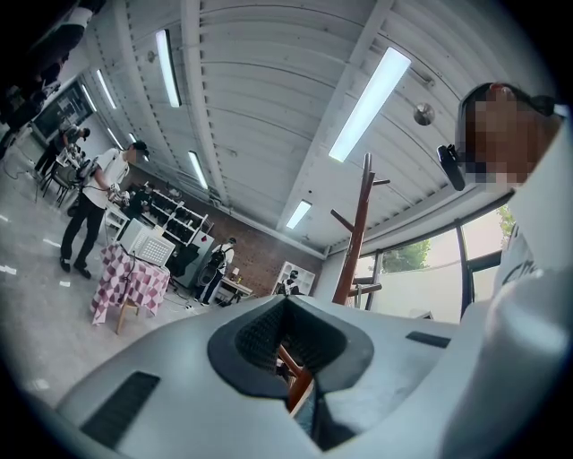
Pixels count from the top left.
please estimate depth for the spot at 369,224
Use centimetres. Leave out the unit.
259.7
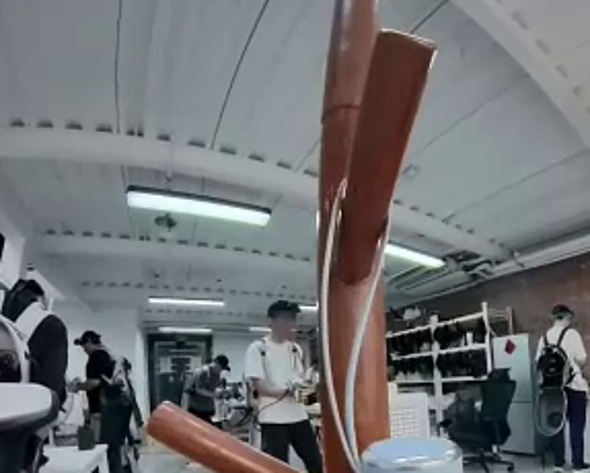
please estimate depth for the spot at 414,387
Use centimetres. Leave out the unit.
425.9
